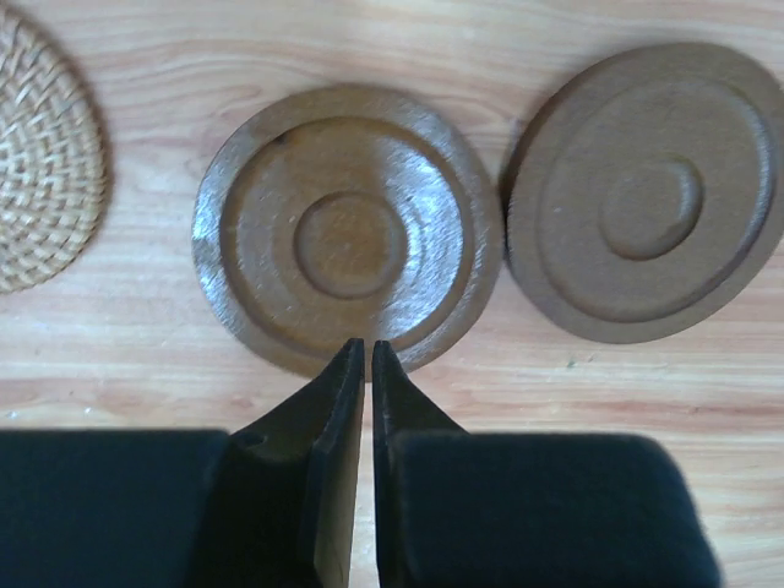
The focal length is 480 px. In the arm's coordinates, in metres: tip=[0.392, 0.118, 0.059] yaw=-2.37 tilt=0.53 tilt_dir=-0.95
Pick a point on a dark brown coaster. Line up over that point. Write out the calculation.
Dark brown coaster: pixel (646, 213)
Where the gripper would land: (364, 313)
Error right in the image ≈ 0.104 m
Error up in the image ≈ 0.035 m
Image right, in the arm's axes = (cos(yaw), sin(yaw)) = (cos(-2.37), sin(-2.37)) = (-0.717, -0.697)
Image up, in the arm's axes = (-sin(yaw), cos(yaw)) = (0.697, -0.717)
Move = error right * image right + error up * image up = 0.104 * (-0.717, -0.697) + 0.035 * (0.697, -0.717) = (-0.050, -0.098) m
Target = tip + move = (0.392, 0.118) + (-0.050, -0.098) = (0.342, 0.020) m
Distance to move = sqrt((-0.050)^2 + (-0.098)^2) = 0.110 m
Lined up before moving (within 0.02 m)? 0.110 >= 0.02, so no
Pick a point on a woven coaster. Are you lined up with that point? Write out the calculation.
Woven coaster: pixel (53, 159)
Where the gripper would land: (364, 313)
Error right in the image ≈ -0.100 m
Error up in the image ≈ 0.056 m
Image right, in the arm's axes = (cos(yaw), sin(yaw)) = (cos(-2.37), sin(-2.37)) = (-0.717, -0.697)
Image up, in the arm's axes = (-sin(yaw), cos(yaw)) = (0.697, -0.717)
Move = error right * image right + error up * image up = -0.100 * (-0.717, -0.697) + 0.056 * (0.697, -0.717) = (0.111, 0.030) m
Target = tip + move = (0.392, 0.118) + (0.111, 0.030) = (0.503, 0.148) m
Distance to move = sqrt(0.111^2 + 0.030^2) = 0.115 m
Lined up (within 0.02 m)? 0.115 >= 0.02, so no
